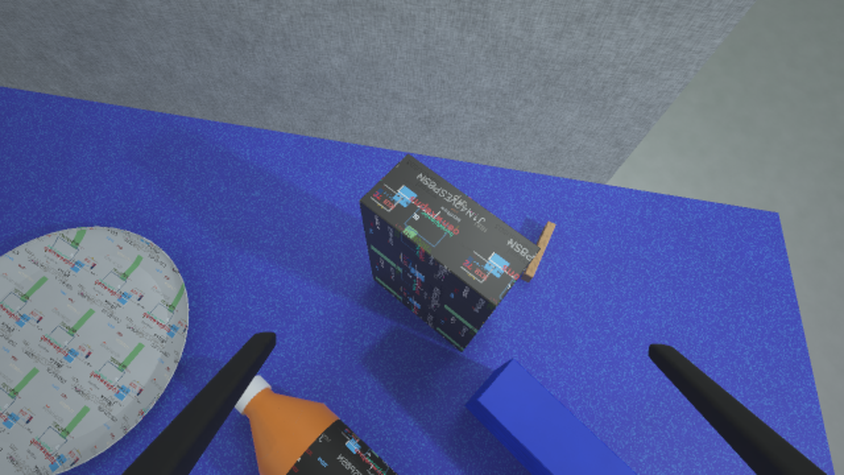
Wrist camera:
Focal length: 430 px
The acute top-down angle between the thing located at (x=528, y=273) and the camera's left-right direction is 62°.
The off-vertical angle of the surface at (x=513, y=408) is 90°.
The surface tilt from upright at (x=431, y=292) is 0°.
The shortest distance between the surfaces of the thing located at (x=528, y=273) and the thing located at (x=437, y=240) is 48 mm.
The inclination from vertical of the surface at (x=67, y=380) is 90°.
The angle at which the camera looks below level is 65°.
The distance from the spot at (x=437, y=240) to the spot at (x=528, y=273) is 183 mm.
